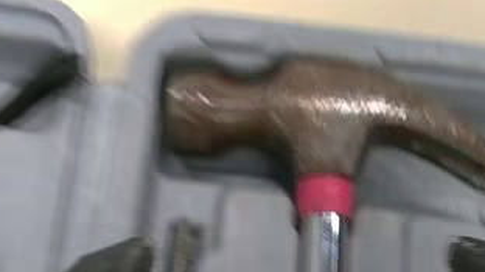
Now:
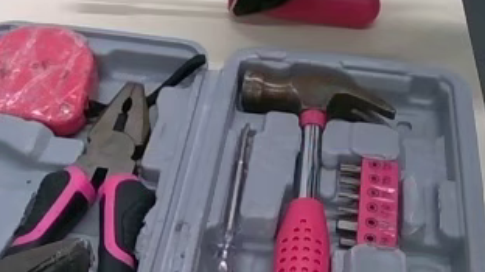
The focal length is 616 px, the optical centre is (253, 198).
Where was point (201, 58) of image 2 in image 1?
[70, 61]
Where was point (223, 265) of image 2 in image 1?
out of view
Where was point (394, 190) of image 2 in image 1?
out of view
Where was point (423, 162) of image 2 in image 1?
out of view
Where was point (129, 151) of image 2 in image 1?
out of view
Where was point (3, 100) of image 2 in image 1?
out of view
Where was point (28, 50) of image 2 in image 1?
out of view
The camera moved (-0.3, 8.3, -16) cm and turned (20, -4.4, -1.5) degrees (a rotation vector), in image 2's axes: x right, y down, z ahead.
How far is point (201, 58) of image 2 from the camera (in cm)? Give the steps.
In image 1: (70, 61)
Lens distortion: small
Without the rotation = (70, 61) rotated by (-20, 4.4, 1.5) degrees = (124, 275)
Parallax in y = 275 − 58 = 217 px
Pixels from centre = 275 − 198 = 77 px
Depth = (focal length × move down − pixels from centre × move ahead) / parallax = (616 × 8.3 − 77 × (-16)) / 217 = (5112.8 − (-1232)) / 217 = 6344.8 / 217 = 29.2 cm
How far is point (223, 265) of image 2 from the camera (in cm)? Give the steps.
In image 1: out of view, so can't triangulate
Depth by eye ≈ 23.6 cm
